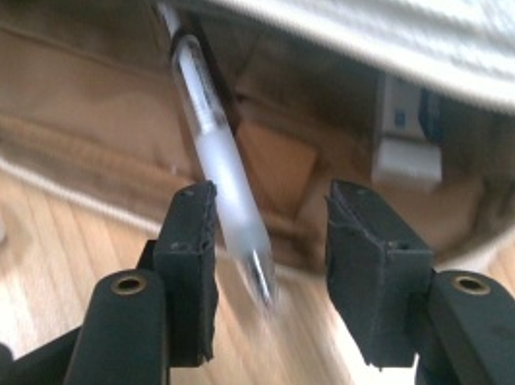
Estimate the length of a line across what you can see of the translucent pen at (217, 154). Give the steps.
Real size ≈ 1.2 cm
Opposite edges: (199, 161), (237, 148)
Apparent size = √((237 - 199)² + (161 - 148)²) = 40 px
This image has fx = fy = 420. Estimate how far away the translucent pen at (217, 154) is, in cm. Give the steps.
Distance = focal length · real size / apparent size = 420 · 1.2 / 40 = 12.6 cm
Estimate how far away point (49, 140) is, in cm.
14.1
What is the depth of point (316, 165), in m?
0.128
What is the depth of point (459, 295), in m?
0.065
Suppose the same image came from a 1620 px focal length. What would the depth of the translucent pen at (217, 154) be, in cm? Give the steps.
Distance = focal length · real size / apparent size = 1620 · 1.2 / 40 = 48.6 cm
